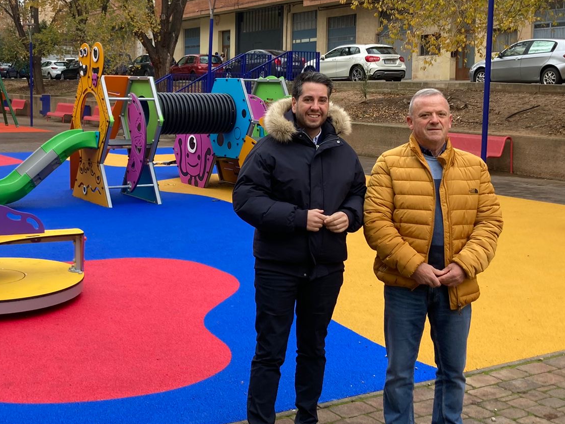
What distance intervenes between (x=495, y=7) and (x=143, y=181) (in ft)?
25.2

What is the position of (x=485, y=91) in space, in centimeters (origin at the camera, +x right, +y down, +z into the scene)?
(315, -190, 1305)

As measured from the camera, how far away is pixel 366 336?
19.6 ft

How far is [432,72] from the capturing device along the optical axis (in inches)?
1421

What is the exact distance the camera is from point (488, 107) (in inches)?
634

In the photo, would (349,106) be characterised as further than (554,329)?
Yes

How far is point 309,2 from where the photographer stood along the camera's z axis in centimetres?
4027

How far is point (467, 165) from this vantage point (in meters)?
3.89

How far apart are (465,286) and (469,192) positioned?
429 millimetres

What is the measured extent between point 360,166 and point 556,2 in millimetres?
17811

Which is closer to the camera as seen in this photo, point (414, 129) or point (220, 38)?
point (414, 129)

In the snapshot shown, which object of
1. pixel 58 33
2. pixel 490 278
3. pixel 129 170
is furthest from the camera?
pixel 58 33

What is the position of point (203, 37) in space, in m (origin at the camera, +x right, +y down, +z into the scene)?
(-5.12, -11.31, 51.92)

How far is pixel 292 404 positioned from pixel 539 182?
1132 centimetres

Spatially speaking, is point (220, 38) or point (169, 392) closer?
point (169, 392)

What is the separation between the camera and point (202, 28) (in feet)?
170

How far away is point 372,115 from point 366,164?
4065 mm

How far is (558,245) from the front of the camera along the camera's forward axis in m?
9.38

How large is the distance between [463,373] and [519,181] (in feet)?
38.3

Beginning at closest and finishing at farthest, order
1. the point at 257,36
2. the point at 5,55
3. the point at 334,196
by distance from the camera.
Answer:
the point at 334,196, the point at 5,55, the point at 257,36

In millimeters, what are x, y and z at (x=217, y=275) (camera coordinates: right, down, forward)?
(-607, 589, 7546)

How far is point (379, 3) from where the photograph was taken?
1674 cm

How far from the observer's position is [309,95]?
3.64m
